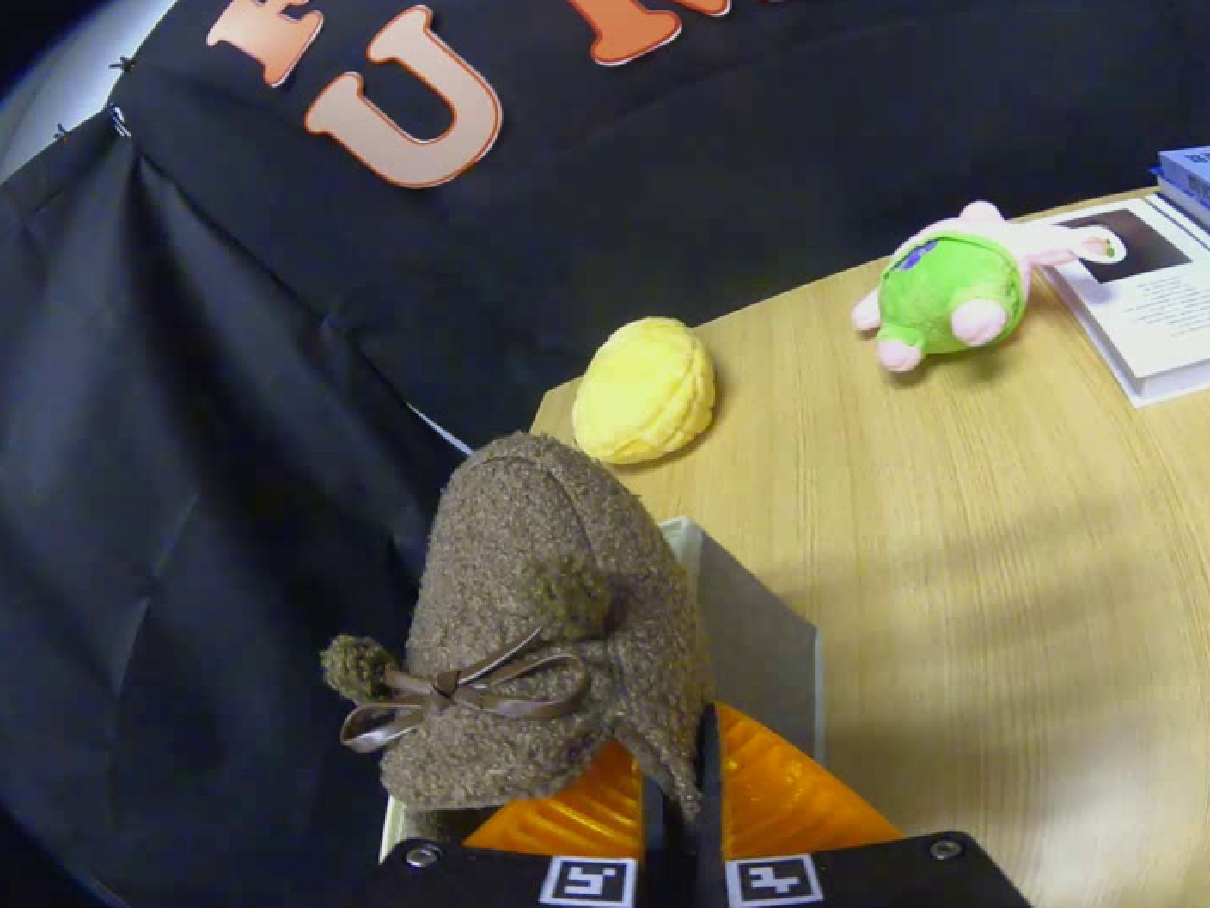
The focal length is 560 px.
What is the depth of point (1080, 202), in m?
0.49
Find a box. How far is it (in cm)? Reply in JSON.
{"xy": [755, 642], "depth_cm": 27.3}
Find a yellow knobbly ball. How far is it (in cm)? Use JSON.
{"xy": [643, 389], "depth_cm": 52.4}
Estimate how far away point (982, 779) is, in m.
0.23
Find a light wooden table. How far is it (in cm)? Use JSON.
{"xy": [1116, 607], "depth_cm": 25.1}
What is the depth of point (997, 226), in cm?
35.7
